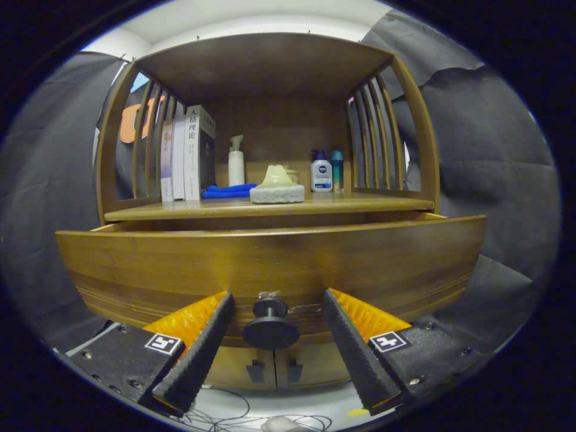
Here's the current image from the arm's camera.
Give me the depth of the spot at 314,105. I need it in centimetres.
about 53.7 centimetres

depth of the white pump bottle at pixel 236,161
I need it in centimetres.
about 50.4 centimetres

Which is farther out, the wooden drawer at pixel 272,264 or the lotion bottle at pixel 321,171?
the lotion bottle

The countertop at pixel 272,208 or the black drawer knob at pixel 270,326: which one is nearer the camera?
the black drawer knob

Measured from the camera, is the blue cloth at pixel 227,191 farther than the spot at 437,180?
yes

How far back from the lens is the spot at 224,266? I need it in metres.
about 0.135 metres

